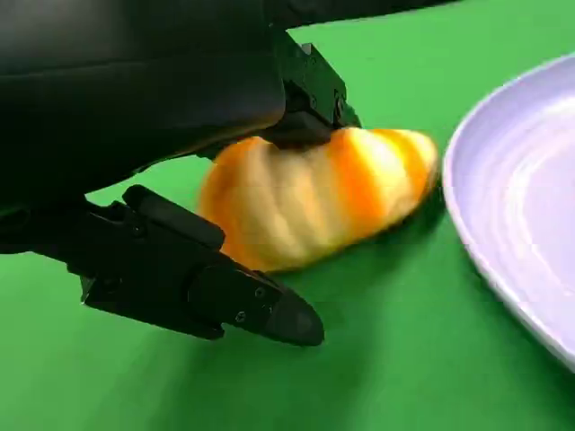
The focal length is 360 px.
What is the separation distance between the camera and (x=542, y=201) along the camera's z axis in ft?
0.436

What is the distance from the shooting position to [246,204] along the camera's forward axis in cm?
13.8

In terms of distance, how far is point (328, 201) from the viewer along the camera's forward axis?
0.134 metres

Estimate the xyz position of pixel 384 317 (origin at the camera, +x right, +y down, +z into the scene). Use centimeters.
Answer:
(3.2, 3.6, 12.5)

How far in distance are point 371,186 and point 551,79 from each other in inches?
4.24

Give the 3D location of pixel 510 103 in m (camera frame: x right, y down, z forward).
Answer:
(0.097, -0.050, 0.155)

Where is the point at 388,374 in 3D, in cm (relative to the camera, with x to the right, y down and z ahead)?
(3.0, 5.0, 11.0)

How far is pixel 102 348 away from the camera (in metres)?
0.156

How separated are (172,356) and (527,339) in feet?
0.412

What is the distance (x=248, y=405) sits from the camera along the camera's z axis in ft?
0.384

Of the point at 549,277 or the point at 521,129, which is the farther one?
the point at 521,129

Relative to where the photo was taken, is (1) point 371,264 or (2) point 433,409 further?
(1) point 371,264

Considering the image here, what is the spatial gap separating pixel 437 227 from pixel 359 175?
0.139ft

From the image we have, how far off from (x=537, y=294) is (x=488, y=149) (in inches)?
2.63

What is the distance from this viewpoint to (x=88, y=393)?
0.141m

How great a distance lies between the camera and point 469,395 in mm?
99

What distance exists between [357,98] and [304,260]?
0.155 m

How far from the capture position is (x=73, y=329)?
0.561 ft

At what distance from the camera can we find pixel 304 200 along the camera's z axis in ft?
0.442

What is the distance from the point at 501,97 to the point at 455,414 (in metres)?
0.129
